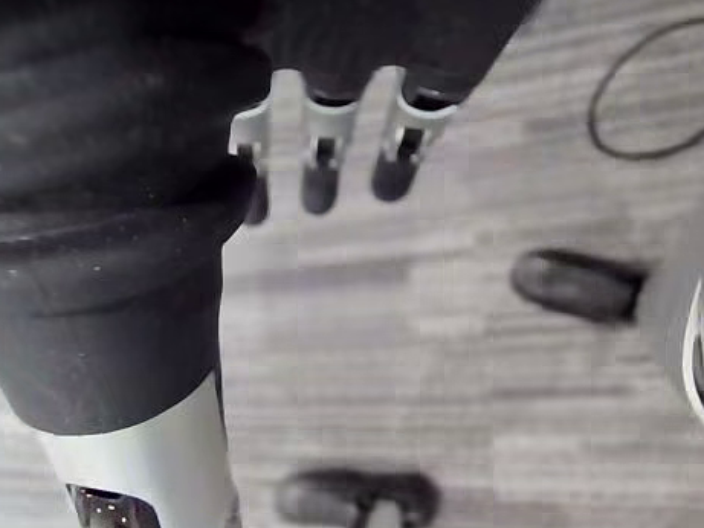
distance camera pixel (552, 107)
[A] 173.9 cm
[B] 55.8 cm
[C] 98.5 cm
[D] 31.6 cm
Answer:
B
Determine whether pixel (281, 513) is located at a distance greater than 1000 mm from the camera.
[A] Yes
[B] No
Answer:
B
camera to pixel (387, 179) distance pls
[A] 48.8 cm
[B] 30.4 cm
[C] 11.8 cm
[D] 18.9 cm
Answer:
D
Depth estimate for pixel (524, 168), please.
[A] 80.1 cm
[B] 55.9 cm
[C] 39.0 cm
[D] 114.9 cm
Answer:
B
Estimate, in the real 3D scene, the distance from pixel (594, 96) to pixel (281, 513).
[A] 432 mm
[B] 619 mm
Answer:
B
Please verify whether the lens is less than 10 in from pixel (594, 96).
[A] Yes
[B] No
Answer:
B
